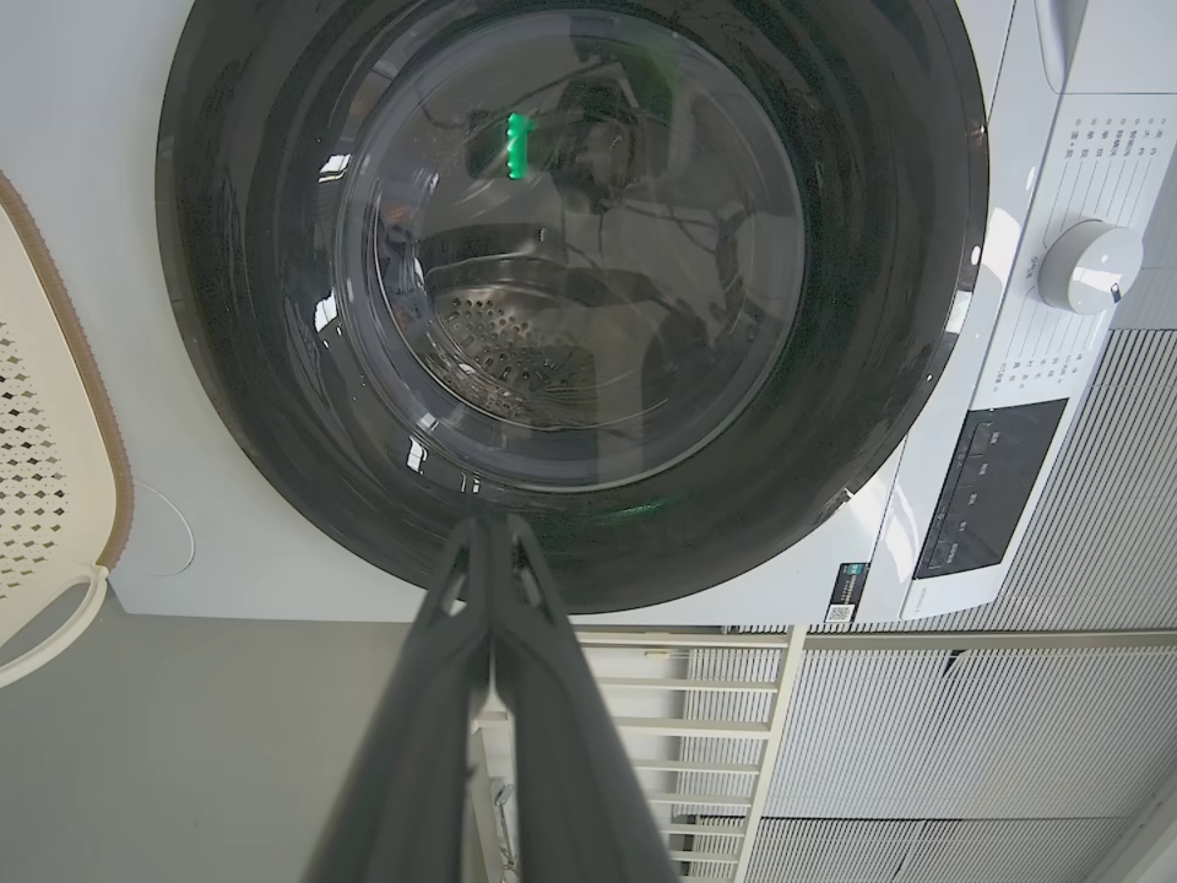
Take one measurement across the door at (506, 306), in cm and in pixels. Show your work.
Physical span ~ 43.8 cm
Edge pixels: (173, 306), (950, 306)
Apparent span = 950 - 173 = 777 px
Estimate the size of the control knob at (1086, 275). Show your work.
Physical span ~ 4.8 cm
Edge pixels: (1076, 313), (1102, 222)
Apparent span = sqrt((1102 - 1076)**2 + (313 - 222)**2) = 95 px
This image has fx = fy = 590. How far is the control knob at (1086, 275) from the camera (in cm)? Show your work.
Depth = focal length * physical span / apparent span = 590 * 4.8 / 95 = 29.8 cm
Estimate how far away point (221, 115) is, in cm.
30.9
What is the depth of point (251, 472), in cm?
46.0
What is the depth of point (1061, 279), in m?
0.309
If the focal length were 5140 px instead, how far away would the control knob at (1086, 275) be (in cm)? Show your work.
Depth = focal length * physical span / apparent span = 5140 * 4.8 / 95 = 259.7 cm
